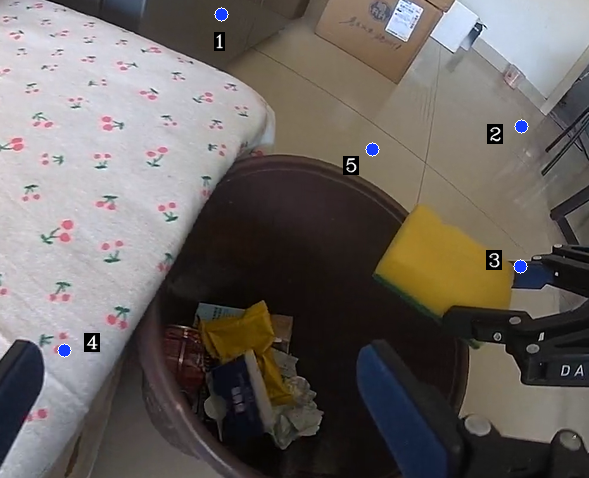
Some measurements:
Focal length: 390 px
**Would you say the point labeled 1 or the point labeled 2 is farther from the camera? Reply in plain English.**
My answer is the point labeled 2.

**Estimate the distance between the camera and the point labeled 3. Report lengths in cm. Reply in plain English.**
Close to 23.7 cm.

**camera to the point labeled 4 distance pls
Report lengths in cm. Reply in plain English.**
It's 13.8 cm away.

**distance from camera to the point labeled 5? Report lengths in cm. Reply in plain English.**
Approximately 89.6 cm.

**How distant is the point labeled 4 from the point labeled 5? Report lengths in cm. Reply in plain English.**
Around 84.9 cm.

